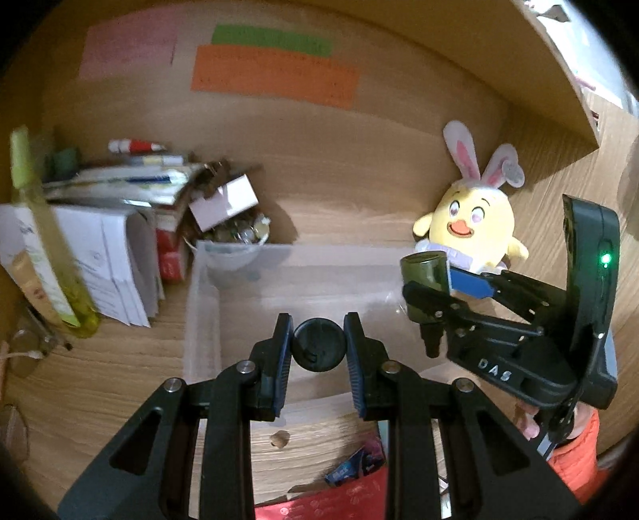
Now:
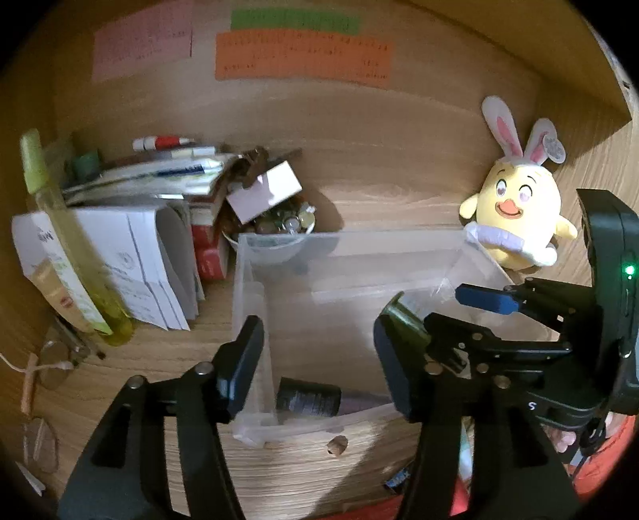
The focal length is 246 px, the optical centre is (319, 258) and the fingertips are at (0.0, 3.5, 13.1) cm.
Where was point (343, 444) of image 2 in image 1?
[284, 438]
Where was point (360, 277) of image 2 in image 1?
[310, 287]
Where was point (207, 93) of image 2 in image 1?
[182, 103]
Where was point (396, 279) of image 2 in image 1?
[345, 290]
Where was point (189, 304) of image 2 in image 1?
[150, 303]
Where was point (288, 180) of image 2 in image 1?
[246, 193]
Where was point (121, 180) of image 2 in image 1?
[97, 181]
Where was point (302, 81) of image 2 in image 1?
[271, 98]
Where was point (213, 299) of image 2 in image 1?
[172, 299]
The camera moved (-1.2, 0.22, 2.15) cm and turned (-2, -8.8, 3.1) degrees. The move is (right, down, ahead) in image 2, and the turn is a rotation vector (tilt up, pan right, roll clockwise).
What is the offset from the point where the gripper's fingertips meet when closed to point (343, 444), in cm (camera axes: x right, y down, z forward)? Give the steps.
In image 1: (284, 438)
Lens distortion: too large to triangulate
Depth ~ 14.7 cm
Right of the camera ~ 1.8 cm
Down from the camera ~ 14.1 cm
From the fingertips = (right, down, depth) - fingertips = (1.8, 14.1, 14.7) - (0.0, 3.5, 13.1) = (1.8, 10.6, 1.6) cm
Would closing now pinch that exact spot? no
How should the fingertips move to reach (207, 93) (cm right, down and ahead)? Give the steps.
In image 1: (182, 103)
Lens distortion: too large to triangulate
Depth ~ 21.1 cm
Right of the camera ~ -12.7 cm
Down from the camera ~ -18.7 cm
From the fingertips = (right, down, depth) - fingertips = (-12.7, -18.7, 21.1) - (0.0, 3.5, 13.1) = (-12.7, -22.2, 8.0) cm
Would closing now pinch that exact spot? no
